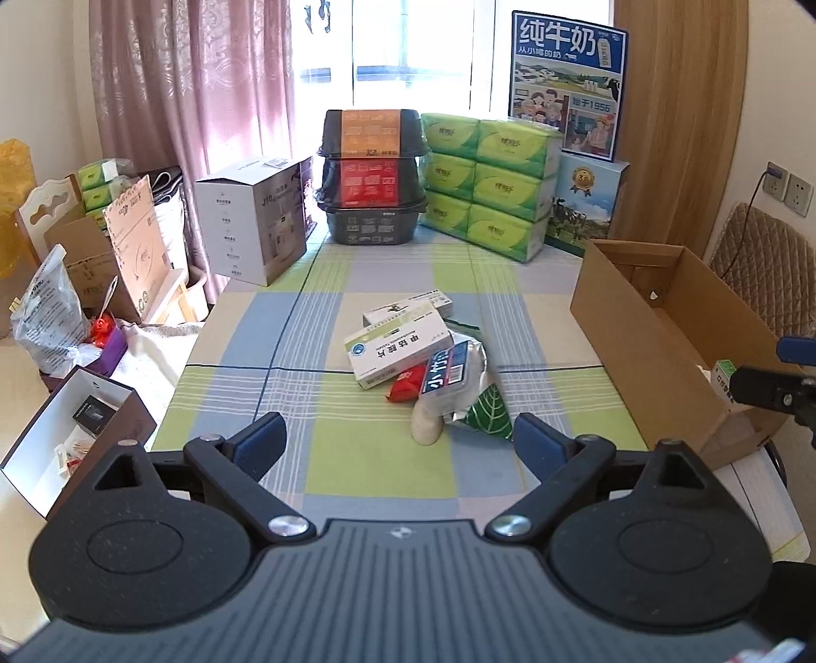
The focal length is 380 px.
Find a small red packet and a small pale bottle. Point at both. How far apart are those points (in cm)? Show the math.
Small red packet: at (406, 386), depth ~ 41.5 cm
Small pale bottle: at (427, 431), depth ~ 38.1 cm
Difference in the image plane ~ 4.7 cm
Depth difference = 41.5 - 38.1 = 3.4 cm
Total distance = sqrt(difference in the image plane**2 + depth difference**2) = sqrt(4.7**2 + 3.4**2) = 5.8 cm
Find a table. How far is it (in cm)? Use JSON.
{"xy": [367, 475], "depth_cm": 35.0}
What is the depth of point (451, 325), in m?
0.491
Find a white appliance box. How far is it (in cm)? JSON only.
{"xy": [255, 220], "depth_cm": 52.1}
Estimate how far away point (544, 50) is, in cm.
52.4
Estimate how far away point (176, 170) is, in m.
1.274
